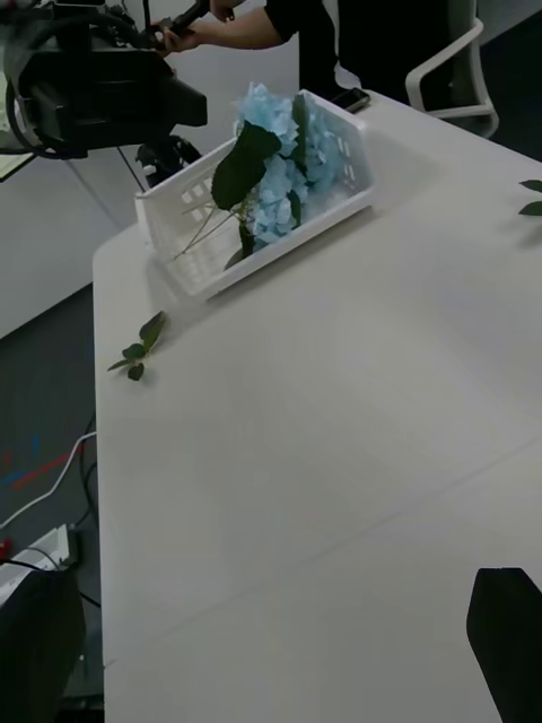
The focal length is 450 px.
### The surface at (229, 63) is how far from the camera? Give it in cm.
Looks like 214.6 centimeters.

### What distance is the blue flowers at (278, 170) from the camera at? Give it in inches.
Roughly 26.7 inches from the viewpoint.

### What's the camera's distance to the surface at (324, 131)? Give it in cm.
Around 70.4 centimeters.

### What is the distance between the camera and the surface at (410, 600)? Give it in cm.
Looks like 35.4 centimeters.

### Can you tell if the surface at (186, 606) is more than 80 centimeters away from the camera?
nope

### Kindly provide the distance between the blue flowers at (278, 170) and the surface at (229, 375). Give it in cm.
Straight line: 33.1 centimeters.

